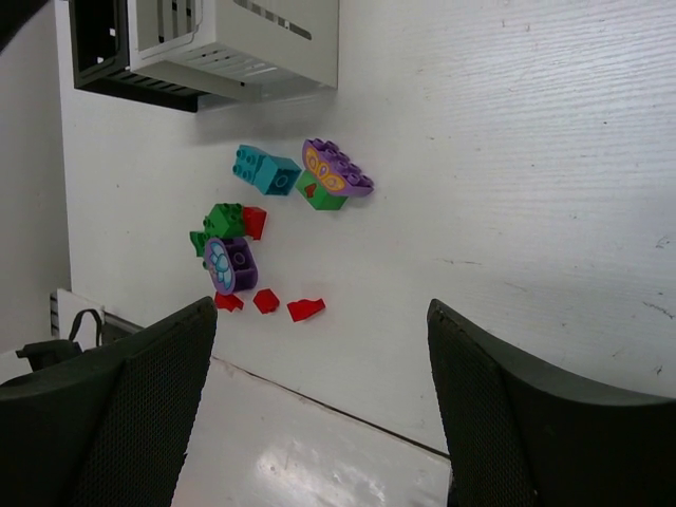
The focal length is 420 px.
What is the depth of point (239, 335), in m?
0.477
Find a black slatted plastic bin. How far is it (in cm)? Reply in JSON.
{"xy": [99, 29], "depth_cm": 38.6}
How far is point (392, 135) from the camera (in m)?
0.333
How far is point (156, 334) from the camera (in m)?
0.104
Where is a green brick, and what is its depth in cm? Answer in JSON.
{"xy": [308, 185], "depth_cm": 35.0}
